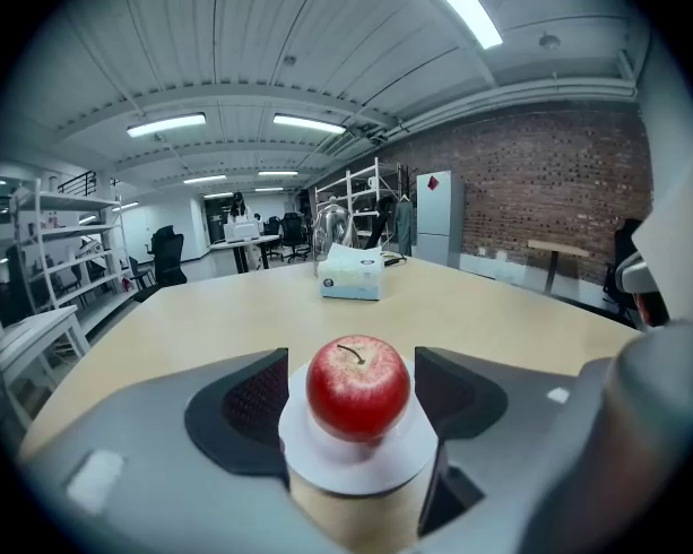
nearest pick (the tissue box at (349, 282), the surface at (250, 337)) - the surface at (250, 337)
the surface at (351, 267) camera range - 340 millimeters
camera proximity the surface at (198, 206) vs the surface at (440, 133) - the surface at (440, 133)
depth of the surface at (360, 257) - 368 millimeters
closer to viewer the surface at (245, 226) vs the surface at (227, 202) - the surface at (245, 226)
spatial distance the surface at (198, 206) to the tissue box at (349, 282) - 6470 millimeters
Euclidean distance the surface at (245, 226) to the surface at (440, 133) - 3353 millimeters
